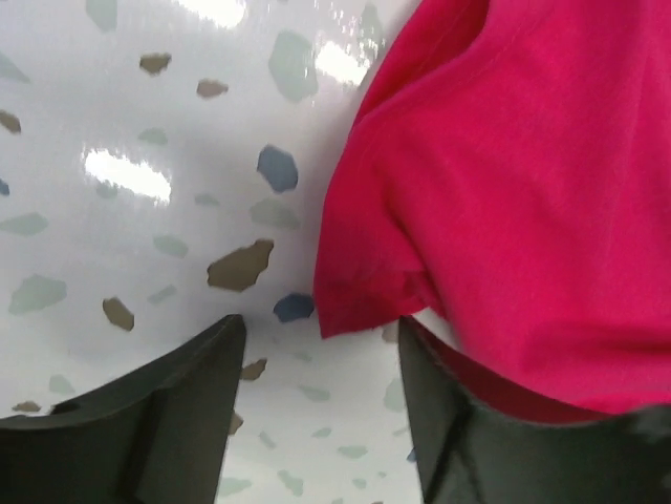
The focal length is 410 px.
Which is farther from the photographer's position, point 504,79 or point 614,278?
point 614,278

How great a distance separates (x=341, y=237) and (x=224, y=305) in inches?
1.91

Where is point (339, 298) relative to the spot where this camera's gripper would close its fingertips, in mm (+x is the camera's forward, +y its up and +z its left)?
(4, 8, -7)

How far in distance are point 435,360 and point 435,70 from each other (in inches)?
3.49

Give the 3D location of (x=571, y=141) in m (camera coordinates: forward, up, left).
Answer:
(0.147, 0.041, -0.083)

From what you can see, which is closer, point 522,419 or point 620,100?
point 522,419

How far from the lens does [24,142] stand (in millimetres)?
118

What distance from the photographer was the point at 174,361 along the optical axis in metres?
0.097

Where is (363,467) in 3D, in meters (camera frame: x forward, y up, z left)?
(0.188, -0.098, -0.010)

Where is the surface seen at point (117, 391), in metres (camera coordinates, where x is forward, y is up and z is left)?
(0.081, -0.027, 0.045)

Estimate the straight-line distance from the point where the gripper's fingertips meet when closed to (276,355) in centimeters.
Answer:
2.5

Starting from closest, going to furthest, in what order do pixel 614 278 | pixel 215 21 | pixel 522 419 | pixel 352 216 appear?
pixel 522 419
pixel 215 21
pixel 352 216
pixel 614 278

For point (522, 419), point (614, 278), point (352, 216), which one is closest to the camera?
point (522, 419)

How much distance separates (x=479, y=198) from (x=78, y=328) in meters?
0.149

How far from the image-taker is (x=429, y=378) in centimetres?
9.6

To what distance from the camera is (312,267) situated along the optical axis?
0.486ft

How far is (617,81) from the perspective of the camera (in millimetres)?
143

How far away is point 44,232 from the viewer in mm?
128

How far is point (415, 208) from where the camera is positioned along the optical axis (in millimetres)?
143

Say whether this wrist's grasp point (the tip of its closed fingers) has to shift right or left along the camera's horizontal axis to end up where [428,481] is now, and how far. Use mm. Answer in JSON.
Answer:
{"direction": "right", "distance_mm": 29}

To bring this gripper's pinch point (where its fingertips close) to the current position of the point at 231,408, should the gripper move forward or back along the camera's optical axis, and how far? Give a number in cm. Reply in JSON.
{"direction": "back", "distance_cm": 2.3}

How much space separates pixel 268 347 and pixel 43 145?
98 mm

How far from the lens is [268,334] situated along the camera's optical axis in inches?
6.09

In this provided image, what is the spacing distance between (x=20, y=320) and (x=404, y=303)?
0.134 meters

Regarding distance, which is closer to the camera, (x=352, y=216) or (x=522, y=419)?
(x=522, y=419)

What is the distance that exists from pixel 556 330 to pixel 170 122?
0.170 meters

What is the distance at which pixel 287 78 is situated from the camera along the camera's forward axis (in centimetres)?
12.4
